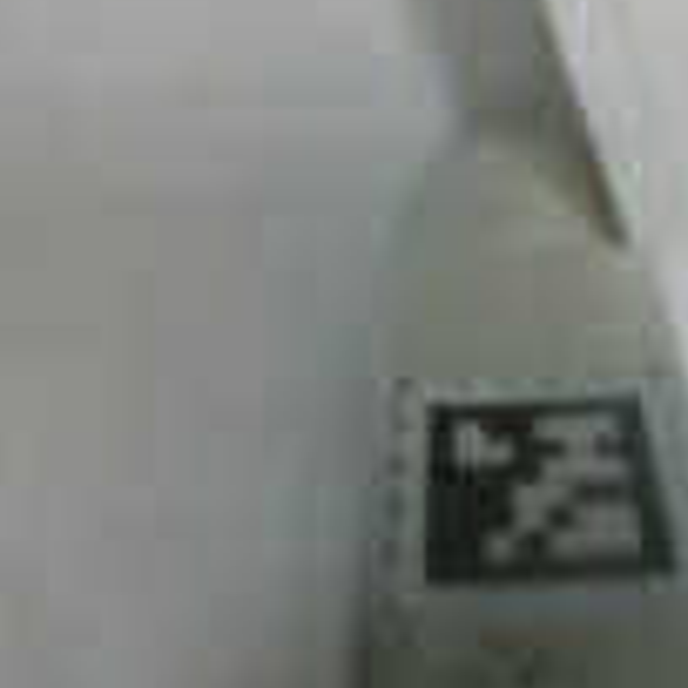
Query: I want to know how far pixel x=300, y=23 is from the camera. Report lengths in m. Return JSON.
Result: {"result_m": 0.144}
Query: How far is it from pixel x=246, y=387 over to pixel x=239, y=23 (m)? Return JSON.
Result: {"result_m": 0.029}
Query: What depth would a depth sensor at the camera report for pixel x=192, y=644 (m)? Return JSON.
Result: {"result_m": 0.162}
Query: What distance separates pixel x=192, y=644 from pixel x=300, y=23 (m)? Return JSON.
Result: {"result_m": 0.055}
Query: Say whether pixel x=468, y=124 is located less than 0.3 m from the camera that shot this. Return JSON.
Result: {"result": true}
Query: What's the range from the camera to pixel x=232, y=489 (m)? Return JSON.
Result: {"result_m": 0.157}
Query: Could you tell me how far apart pixel x=165, y=603 and pixel x=468, y=124 really are (m)? Return JSON.
Result: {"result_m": 0.060}
